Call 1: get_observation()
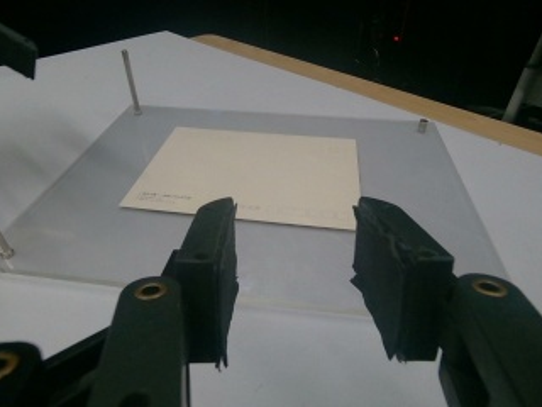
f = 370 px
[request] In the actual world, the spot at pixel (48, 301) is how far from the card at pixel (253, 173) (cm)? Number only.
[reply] 17.8
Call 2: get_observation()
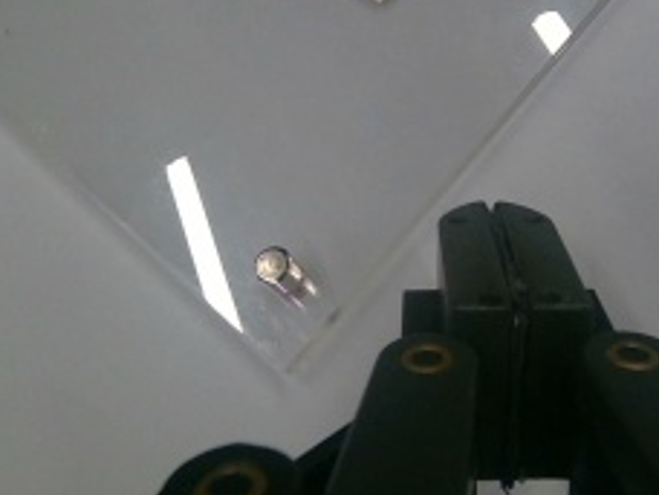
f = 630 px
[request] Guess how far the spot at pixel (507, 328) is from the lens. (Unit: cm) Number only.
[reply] 7.6
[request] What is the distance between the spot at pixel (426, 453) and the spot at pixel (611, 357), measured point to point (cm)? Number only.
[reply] 2.6
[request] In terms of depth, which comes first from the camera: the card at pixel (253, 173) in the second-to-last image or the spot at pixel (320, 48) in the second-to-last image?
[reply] card at pixel (253, 173) in the second-to-last image
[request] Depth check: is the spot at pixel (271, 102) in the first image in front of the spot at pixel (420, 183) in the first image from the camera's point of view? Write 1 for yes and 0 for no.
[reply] 0
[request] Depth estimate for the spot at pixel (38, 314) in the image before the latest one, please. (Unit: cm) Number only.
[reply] 20.6
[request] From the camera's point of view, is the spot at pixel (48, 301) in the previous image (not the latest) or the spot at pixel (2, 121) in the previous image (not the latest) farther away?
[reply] spot at pixel (2, 121) in the previous image (not the latest)
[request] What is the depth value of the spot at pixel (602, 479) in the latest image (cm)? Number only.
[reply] 6.5
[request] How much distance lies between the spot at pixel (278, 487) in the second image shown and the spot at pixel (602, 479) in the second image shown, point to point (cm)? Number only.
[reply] 3.5
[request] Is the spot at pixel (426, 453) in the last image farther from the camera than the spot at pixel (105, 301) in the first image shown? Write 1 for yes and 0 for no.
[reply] 0
